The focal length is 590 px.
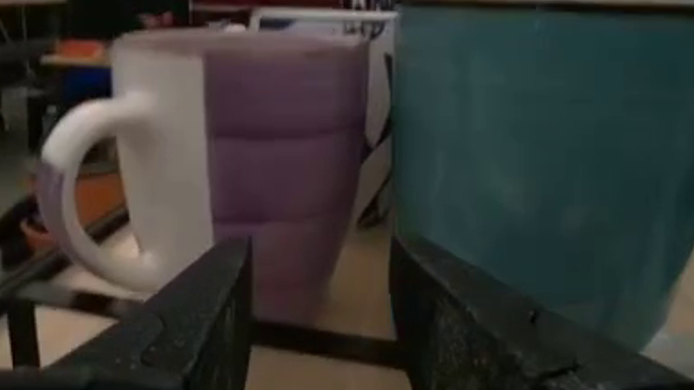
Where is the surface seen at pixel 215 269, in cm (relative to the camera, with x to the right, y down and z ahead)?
(-2.0, 1.1, 8.7)

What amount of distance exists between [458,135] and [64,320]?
0.400ft

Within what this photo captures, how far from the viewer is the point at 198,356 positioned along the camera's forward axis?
0.062 m

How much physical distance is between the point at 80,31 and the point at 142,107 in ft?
15.915

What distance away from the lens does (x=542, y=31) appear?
5.22 inches

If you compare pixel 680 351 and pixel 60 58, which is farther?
pixel 60 58

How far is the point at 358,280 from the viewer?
245mm

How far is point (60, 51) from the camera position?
10.885ft

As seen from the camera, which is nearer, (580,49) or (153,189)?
(580,49)

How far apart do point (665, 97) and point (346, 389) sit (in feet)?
0.360

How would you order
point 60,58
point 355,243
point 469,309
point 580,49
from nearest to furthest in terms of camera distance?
point 469,309 → point 580,49 → point 355,243 → point 60,58

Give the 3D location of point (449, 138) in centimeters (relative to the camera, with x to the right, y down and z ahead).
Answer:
(2.6, -1.4, 15.3)

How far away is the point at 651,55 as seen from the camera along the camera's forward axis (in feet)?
0.433

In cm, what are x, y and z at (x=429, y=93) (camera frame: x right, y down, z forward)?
(2.1, -2.6, 15.4)

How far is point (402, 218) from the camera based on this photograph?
17.7 cm

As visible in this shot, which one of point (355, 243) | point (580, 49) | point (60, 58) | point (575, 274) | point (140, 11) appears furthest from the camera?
point (140, 11)

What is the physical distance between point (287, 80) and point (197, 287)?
8.9cm

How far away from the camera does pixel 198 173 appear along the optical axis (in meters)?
0.162

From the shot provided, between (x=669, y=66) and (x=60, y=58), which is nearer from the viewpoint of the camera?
(x=669, y=66)

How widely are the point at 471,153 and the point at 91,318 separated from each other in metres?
0.110

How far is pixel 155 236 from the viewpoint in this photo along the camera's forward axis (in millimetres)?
176

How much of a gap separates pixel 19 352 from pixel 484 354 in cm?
14.8

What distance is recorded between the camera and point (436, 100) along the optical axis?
0.153 meters
